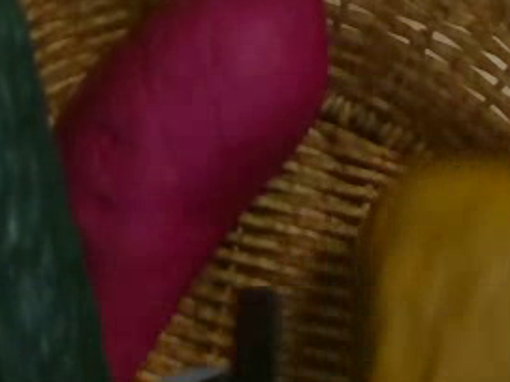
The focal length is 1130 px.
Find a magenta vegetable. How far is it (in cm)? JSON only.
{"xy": [185, 147], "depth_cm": 25.5}
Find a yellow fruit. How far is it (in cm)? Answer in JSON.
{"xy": [495, 335], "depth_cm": 20.7}
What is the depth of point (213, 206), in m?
0.263
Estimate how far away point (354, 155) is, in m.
0.282
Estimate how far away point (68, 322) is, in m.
0.232
